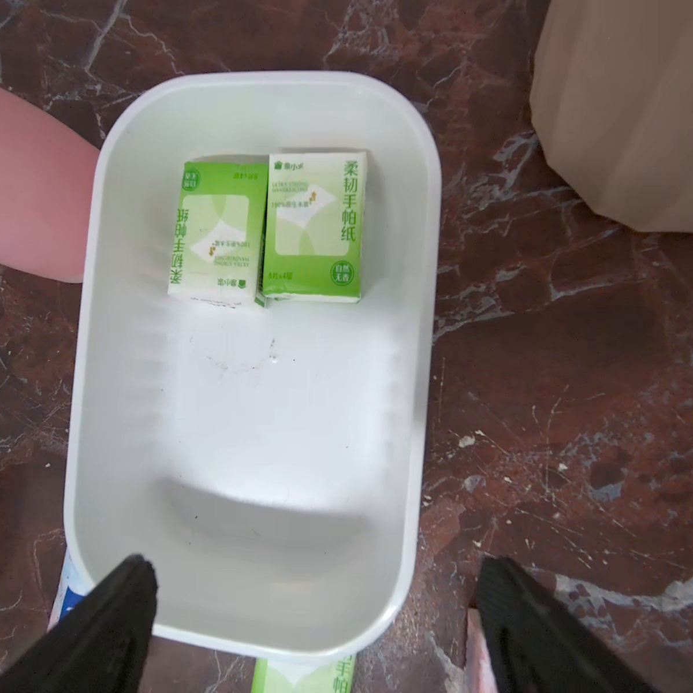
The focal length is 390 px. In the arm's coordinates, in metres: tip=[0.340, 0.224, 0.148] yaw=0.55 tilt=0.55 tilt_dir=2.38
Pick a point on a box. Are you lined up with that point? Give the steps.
Box: at (315, 196)
Spot straight below the gripper: (353, 456)
Gap right in the picture ≈ -0.018 m
Gap up in the picture ≈ 0.133 m
Picture right, in the arm's axes = (cos(yaw), sin(yaw)) = (cos(0.55), sin(0.55)) = (0.853, 0.523)
Picture up, in the arm's axes = (-sin(yaw), cos(yaw)) = (-0.523, 0.853)
Move = gap right · picture right + gap up · picture up = -0.018 · (0.853, 0.523) + 0.133 · (-0.523, 0.853) = (-0.085, 0.104) m
Target = tip + move = (0.340, 0.224) + (-0.085, 0.104) = (0.255, 0.328) m
Length of the move = √((-0.085)² + 0.104²) = 0.134 m
Lined up (within 0.02 m)? 0.134 ≥ 0.02, so no
